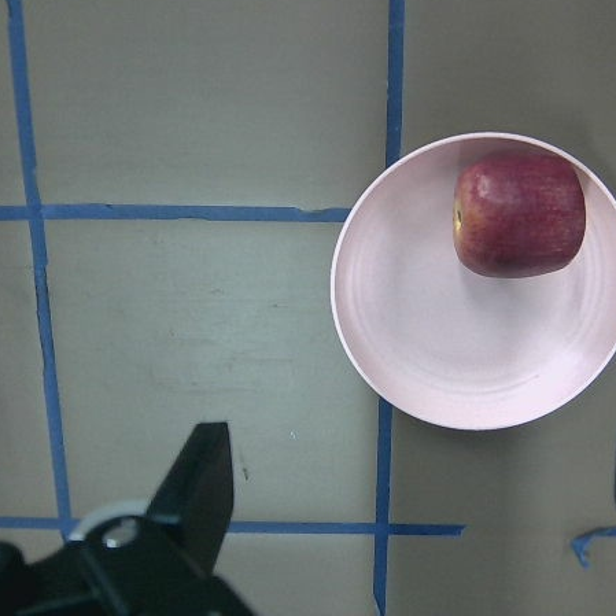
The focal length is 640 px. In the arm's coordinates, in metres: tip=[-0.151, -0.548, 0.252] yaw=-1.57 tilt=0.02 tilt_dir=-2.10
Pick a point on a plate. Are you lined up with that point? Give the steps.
Plate: at (447, 357)
Going straight down, the gripper lands at: (395, 254)
Offset right in the picture ≈ 0.036 m
Offset up in the picture ≈ -0.073 m
Picture right, in the arm's axes = (cos(yaw), sin(yaw)) = (cos(-1.57), sin(-1.57)) = (0.001, -1.000)
Picture up, in the arm's axes = (-sin(yaw), cos(yaw)) = (1.000, 0.001)
Move = offset right × picture right + offset up × picture up = 0.036 × (0.001, -1.000) + (-0.073) × (1.000, 0.001) = (-0.073, -0.036) m
Target = tip + move = (-0.151, -0.548) + (-0.073, -0.036) = (-0.224, -0.584) m
Length of the move = √((-0.073)² + (-0.036)²) = 0.081 m
Lined up (within 0.02 m)? 0.081 ≥ 0.02, so no
